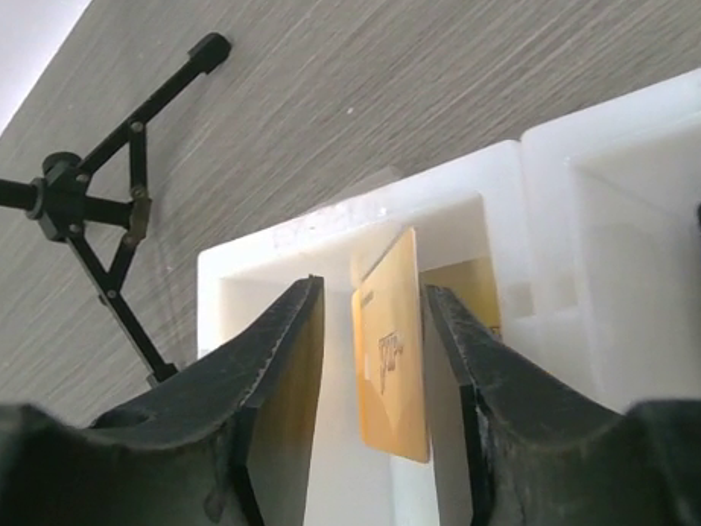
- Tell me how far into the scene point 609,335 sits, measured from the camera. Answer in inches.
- Close to 4.8 inches.
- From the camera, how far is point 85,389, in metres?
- 0.436 metres from the camera.
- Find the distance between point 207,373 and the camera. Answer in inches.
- Depth: 3.8 inches.
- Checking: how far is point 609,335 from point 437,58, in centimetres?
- ~16.6 centimetres
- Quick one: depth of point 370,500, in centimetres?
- About 23.5 centimetres from the camera.
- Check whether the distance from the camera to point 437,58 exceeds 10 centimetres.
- Yes.
